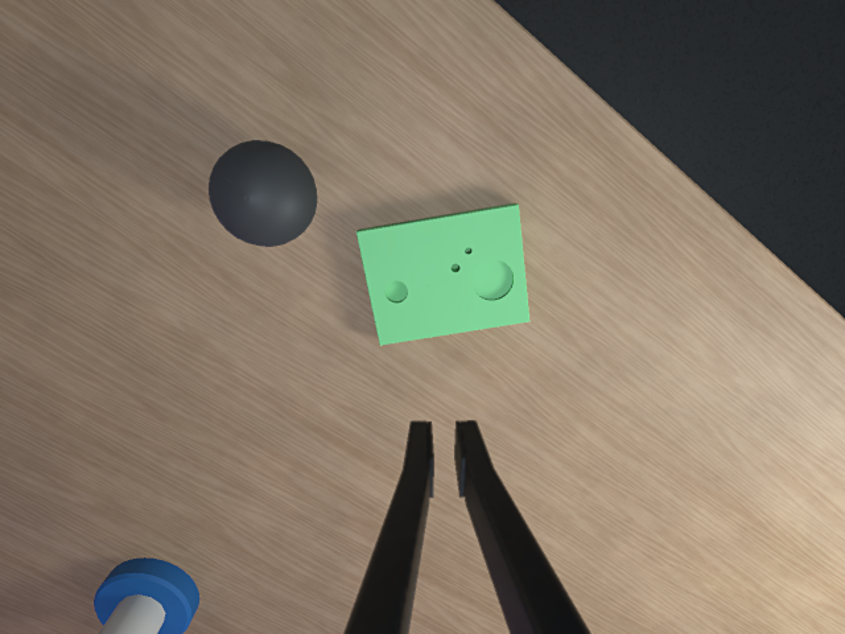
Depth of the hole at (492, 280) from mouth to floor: 0.4 cm
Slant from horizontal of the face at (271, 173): 36°
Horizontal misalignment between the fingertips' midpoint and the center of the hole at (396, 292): 2.4 cm
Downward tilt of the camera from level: 72°
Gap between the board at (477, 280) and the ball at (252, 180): 3.1 cm
